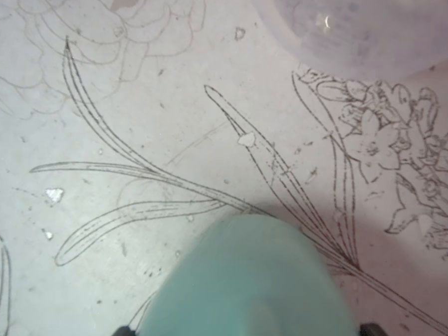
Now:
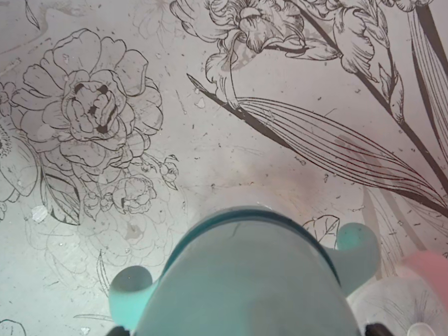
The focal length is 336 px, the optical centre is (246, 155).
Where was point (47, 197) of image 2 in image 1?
out of view
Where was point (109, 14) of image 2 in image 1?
out of view
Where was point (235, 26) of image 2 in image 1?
out of view
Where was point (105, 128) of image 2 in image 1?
out of view
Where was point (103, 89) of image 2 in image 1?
out of view
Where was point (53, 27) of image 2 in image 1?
out of view
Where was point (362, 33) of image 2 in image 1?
out of view
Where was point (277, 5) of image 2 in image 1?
out of view
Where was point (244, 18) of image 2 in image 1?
out of view
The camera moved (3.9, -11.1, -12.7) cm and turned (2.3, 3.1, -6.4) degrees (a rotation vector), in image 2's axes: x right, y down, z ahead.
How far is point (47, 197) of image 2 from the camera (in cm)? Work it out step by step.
In image 1: out of view, so can't triangulate
Depth ≈ 25.5 cm
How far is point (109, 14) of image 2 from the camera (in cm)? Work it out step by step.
In image 1: out of view, so can't triangulate
Depth ≈ 26.3 cm
